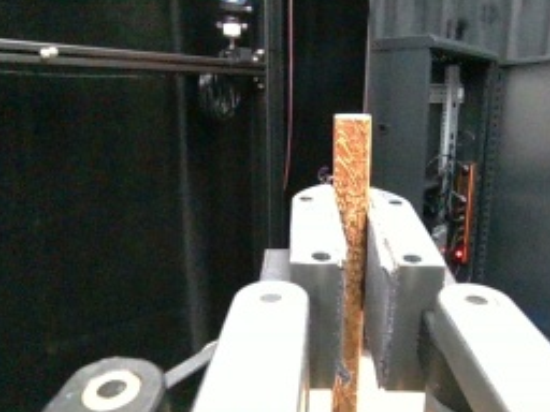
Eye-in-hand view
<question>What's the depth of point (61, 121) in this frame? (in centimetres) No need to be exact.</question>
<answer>108</answer>
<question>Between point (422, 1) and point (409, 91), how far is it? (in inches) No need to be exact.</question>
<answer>32</answer>
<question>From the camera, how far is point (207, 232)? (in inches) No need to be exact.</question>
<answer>57</answer>
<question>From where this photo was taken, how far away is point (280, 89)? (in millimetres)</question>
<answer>1441</answer>
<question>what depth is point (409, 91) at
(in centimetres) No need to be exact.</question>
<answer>145</answer>
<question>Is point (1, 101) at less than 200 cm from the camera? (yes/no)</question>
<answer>yes</answer>
